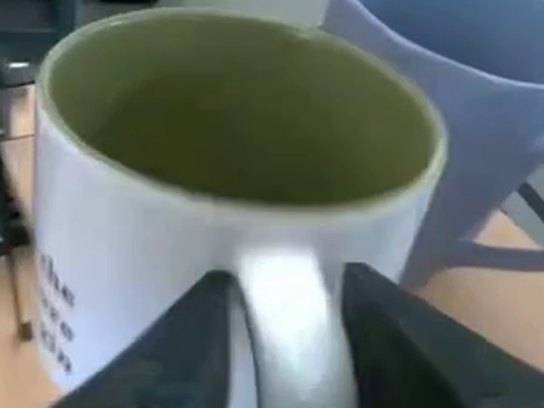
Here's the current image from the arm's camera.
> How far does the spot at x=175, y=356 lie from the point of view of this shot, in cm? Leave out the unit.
7.0
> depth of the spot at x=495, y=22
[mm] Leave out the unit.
227
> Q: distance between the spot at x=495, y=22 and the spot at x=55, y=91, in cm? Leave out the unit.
17.1
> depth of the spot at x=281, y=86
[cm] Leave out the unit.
16.2
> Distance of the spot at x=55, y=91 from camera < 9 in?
yes
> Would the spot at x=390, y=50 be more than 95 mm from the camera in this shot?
yes
